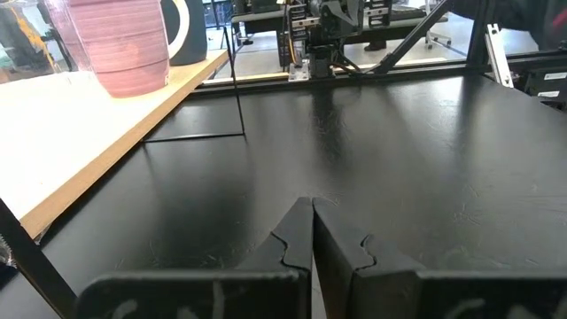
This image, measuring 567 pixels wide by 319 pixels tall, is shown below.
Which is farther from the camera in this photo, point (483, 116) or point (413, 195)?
point (483, 116)

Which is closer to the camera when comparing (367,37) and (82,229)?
(82,229)

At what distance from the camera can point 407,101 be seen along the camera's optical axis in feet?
1.858

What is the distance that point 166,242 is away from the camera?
31.1cm

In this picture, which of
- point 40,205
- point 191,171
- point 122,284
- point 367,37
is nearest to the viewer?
point 122,284

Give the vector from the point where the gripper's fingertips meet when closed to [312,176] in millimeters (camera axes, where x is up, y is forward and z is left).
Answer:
(-1, 276, -25)

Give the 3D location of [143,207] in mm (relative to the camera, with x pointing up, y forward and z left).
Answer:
(-60, 371, 186)

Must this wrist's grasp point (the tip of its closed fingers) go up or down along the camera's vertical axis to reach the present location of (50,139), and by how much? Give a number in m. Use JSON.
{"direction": "up", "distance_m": 0.035}

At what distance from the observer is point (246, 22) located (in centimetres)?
114.2

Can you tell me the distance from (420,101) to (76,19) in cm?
54.4

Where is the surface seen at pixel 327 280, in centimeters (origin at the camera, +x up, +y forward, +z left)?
(-3.4, 8.2, -1.2)

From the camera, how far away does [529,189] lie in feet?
1.037

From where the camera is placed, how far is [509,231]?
0.270 metres

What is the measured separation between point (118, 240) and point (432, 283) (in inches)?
14.24

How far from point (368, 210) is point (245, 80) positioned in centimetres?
58.7

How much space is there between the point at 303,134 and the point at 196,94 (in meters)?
0.403

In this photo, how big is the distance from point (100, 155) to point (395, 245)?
0.253 meters

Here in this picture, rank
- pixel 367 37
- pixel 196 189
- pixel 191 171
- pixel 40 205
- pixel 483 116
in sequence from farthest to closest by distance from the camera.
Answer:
pixel 367 37 → pixel 483 116 → pixel 191 171 → pixel 196 189 → pixel 40 205

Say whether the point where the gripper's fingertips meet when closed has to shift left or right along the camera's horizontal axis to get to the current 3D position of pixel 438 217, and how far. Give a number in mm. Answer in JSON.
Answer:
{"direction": "right", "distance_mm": 148}

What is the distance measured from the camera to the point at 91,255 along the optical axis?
1.005ft

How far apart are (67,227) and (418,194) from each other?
42.9 centimetres

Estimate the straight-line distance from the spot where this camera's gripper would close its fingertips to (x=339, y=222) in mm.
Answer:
28

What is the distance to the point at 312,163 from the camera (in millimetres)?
414

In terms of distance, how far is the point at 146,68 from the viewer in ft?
0.860

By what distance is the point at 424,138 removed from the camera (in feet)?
1.431

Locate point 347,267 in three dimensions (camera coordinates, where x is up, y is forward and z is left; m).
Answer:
(-0.023, 0.063, -0.014)

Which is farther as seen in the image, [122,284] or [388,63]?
[388,63]
